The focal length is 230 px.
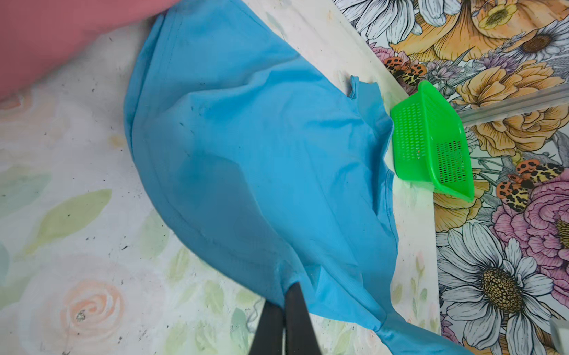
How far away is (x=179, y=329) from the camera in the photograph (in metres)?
0.242

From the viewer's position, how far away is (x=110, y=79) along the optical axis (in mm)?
223

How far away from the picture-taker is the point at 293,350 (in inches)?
2.52

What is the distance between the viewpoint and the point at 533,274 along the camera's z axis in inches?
24.25

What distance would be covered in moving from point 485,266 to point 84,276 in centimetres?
91.6

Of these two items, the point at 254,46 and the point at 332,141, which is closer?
the point at 254,46

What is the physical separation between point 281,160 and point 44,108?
0.248 m

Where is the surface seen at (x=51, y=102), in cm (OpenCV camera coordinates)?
(-19.9, -6.1, 19.5)

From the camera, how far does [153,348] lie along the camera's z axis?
22.7 centimetres

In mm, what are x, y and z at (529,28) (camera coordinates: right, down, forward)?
(586, -334, 527)

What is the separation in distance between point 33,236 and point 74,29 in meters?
0.153

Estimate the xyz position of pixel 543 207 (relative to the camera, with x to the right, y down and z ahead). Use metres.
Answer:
(0.706, 0.075, 0.634)

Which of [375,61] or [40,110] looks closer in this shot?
[40,110]

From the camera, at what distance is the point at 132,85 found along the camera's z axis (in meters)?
0.227

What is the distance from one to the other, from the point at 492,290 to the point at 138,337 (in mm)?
860

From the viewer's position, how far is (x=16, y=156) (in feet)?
0.589

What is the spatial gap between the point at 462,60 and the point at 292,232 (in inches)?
27.36

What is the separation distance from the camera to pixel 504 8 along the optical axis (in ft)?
1.637

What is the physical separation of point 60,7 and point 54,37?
0.021 m

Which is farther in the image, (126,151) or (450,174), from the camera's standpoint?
(450,174)

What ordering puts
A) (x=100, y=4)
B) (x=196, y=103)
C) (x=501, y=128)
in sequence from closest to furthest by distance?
1. (x=100, y=4)
2. (x=196, y=103)
3. (x=501, y=128)

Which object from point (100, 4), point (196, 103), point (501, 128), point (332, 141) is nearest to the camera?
point (100, 4)

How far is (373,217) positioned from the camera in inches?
18.79
